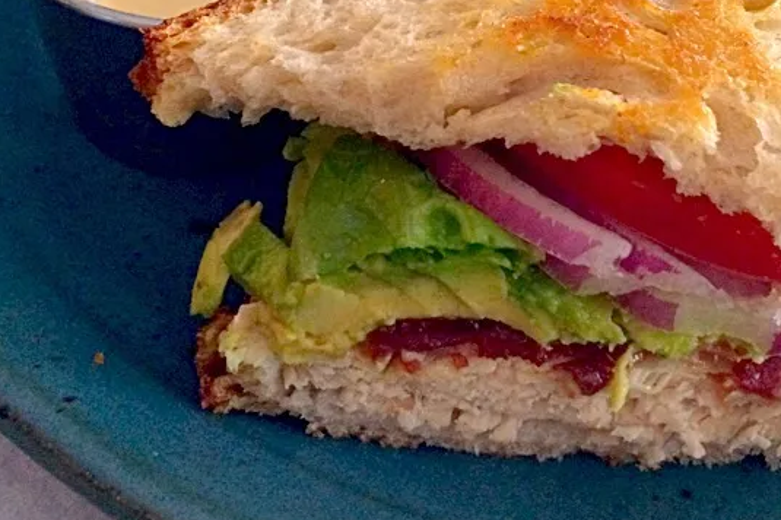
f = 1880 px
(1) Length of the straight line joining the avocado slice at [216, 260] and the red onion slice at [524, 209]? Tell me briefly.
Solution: Roughly 2 inches.
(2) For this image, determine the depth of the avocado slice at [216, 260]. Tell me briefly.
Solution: Looks like 11 inches.
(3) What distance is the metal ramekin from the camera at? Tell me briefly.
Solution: It's about 12 inches away.
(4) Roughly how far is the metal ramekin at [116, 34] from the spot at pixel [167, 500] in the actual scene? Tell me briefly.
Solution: roughly 3 inches
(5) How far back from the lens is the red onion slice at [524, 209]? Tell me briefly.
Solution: It's roughly 11 inches from the lens.
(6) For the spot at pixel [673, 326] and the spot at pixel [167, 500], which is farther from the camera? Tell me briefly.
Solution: The spot at pixel [673, 326], it's more distant.
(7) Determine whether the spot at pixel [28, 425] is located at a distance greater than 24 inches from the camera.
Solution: no
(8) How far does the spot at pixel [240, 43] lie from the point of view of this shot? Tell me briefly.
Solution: It's about 11 inches away.
